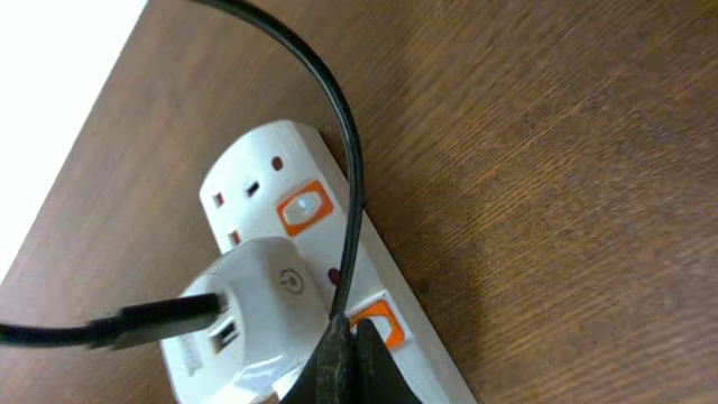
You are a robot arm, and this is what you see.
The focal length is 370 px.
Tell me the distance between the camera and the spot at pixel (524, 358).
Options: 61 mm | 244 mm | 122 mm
122 mm
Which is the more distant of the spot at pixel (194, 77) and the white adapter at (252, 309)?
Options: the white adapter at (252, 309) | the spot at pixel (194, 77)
the spot at pixel (194, 77)
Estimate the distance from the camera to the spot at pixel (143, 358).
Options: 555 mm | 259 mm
259 mm
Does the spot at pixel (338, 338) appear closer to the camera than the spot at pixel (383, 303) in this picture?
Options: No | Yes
Yes
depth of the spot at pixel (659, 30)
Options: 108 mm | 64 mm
108 mm
